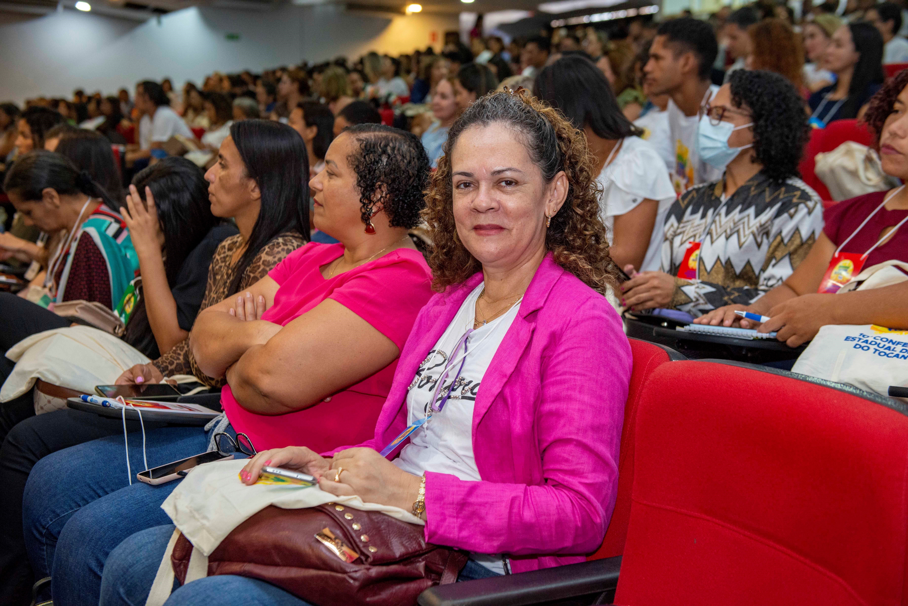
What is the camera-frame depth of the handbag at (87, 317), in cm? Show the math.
Edge pixels: (52, 303), (122, 326)
True size across the line of sight ~ 19.3 cm
Size in pixels = sqrt((122 - 52)**2 + (326 - 303)**2) = 74 px
Focal length ~ 1140 px
Distance = focal length * true size / size in pixels = 1140 * 19.3 / 74 = 297.3 cm
